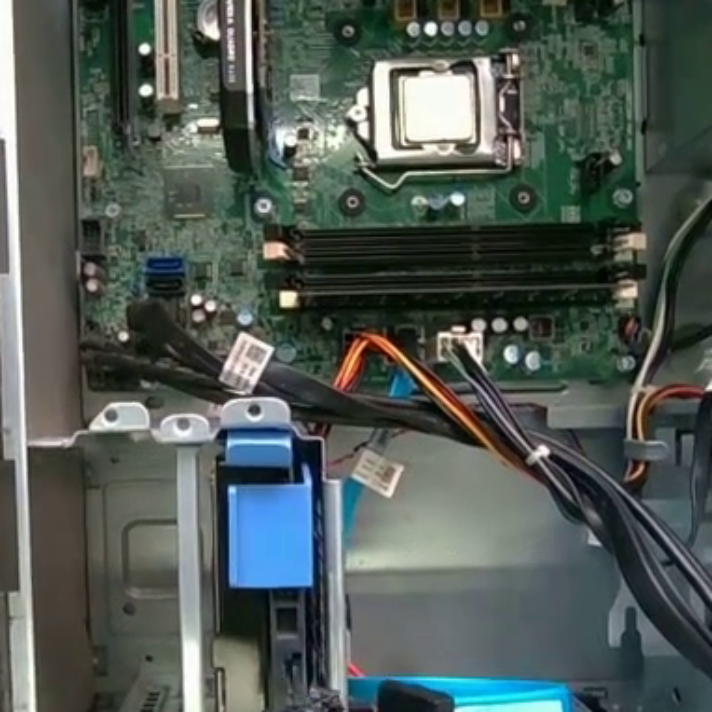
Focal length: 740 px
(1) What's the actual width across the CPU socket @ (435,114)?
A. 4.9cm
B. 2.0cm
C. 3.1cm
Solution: A. 4.9cm
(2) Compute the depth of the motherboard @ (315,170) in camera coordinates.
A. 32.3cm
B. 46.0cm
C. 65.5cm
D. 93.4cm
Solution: A. 32.3cm
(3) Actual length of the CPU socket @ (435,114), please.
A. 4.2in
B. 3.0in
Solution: B. 3.0in
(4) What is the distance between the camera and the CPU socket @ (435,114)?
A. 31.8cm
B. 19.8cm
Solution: A. 31.8cm
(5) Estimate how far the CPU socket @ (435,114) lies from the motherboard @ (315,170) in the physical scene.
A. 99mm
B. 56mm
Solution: B. 56mm
